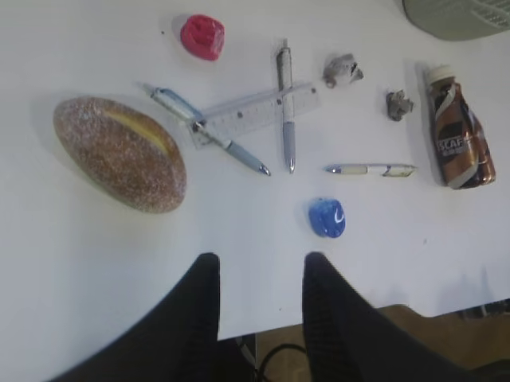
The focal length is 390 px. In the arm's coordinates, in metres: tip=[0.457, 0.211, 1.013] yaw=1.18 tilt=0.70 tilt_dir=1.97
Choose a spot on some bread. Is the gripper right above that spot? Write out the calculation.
Bread: at (115, 143)
Where the gripper would land: (112, 242)
Error right in the picture ~ -0.012 m
Error up in the picture ~ 0.072 m
Picture right, in the arm's axes = (cos(yaw), sin(yaw)) = (cos(1.18), sin(1.18)) = (0.381, 0.925)
Picture up, in the arm's axes = (-sin(yaw), cos(yaw)) = (-0.925, 0.381)
Move = error right * picture right + error up * picture up = -0.012 * (0.381, 0.925) + 0.072 * (-0.925, 0.381) = (-0.071, 0.016) m
New position = tip + move = (0.457, 0.211) + (-0.071, 0.016) = (0.386, 0.227) m
Length of the move = sqrt((-0.071)**2 + 0.016**2) = 0.073 m
Lined up (within 0.02 m)? 0.073 >= 0.02, so no
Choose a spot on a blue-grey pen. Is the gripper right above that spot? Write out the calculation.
Blue-grey pen: at (165, 97)
Where the gripper would land: (112, 242)
Error right in the picture ~ 0.039 m
Error up in the picture ~ 0.129 m
Picture right, in the arm's axes = (cos(yaw), sin(yaw)) = (cos(1.18), sin(1.18)) = (0.381, 0.925)
Picture up, in the arm's axes = (-sin(yaw), cos(yaw)) = (-0.925, 0.381)
Move = error right * picture right + error up * picture up = 0.039 * (0.381, 0.925) + 0.129 * (-0.925, 0.381) = (-0.104, 0.085) m
New position = tip + move = (0.457, 0.211) + (-0.104, 0.085) = (0.353, 0.296) m
Length of the move = sqrt((-0.104)**2 + 0.085**2) = 0.134 m
Lined up (within 0.02 m)? 0.134 >= 0.02, so no
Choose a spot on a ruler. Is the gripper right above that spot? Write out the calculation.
Ruler: at (243, 115)
Where the gripper would land: (112, 242)
Error right in the picture ~ 0.116 m
Error up in the picture ~ 0.121 m
Picture right, in the arm's axes = (cos(yaw), sin(yaw)) = (cos(1.18), sin(1.18)) = (0.381, 0.925)
Picture up, in the arm's axes = (-sin(yaw), cos(yaw)) = (-0.925, 0.381)
Move = error right * picture right + error up * picture up = 0.116 * (0.381, 0.925) + 0.121 * (-0.925, 0.381) = (-0.068, 0.153) m
New position = tip + move = (0.457, 0.211) + (-0.068, 0.153) = (0.389, 0.364) m
Length of the move = sqrt((-0.068)**2 + 0.153**2) = 0.167 m
Lined up (within 0.02 m)? 0.167 >= 0.02, so no
